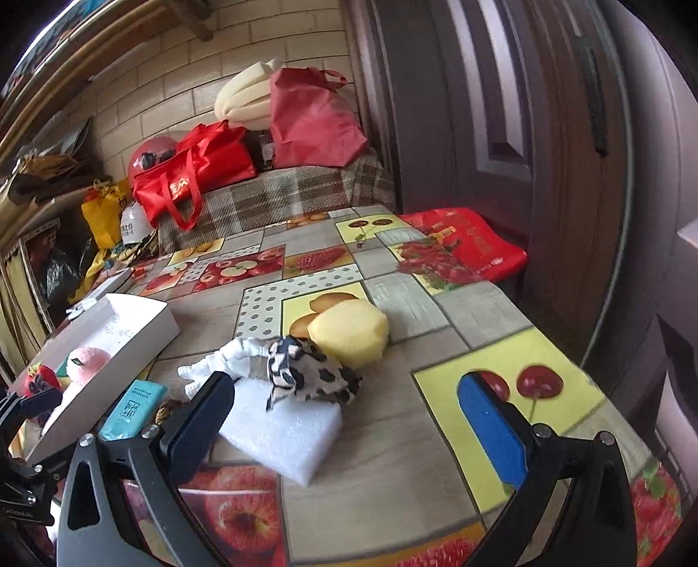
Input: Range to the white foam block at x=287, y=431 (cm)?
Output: 14.6cm.
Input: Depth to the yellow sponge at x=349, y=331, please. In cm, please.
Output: 21.0cm.
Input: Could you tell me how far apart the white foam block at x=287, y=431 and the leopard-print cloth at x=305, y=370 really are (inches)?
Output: 1.6in.
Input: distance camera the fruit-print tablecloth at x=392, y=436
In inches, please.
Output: 6.0in.
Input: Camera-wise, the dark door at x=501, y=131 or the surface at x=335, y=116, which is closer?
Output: The dark door at x=501, y=131.
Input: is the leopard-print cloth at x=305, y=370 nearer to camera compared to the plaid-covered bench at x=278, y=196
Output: Yep.
